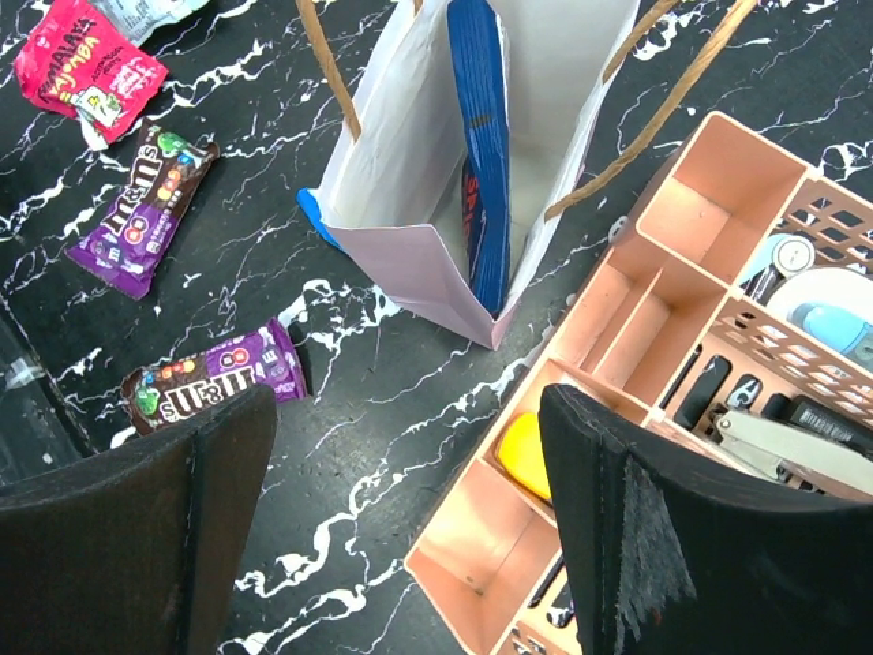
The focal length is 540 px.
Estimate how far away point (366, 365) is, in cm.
38.9
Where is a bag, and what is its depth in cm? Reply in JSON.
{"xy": [386, 198], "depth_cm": 25.0}
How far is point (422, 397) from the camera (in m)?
0.384
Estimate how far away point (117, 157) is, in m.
0.414
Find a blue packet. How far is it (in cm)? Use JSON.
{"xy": [478, 40], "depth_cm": 21.9}
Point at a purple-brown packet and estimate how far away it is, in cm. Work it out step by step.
Location: (161, 395)
Endpoints: (132, 416), (296, 354)
Size in the image = √((296 − 132)² + (416 − 354)²) = 175 px
Real size ≈ 12.5 cm
Distance = focal length × real size / size in the image = 540 × 12.5 / 175 = 38.6 cm
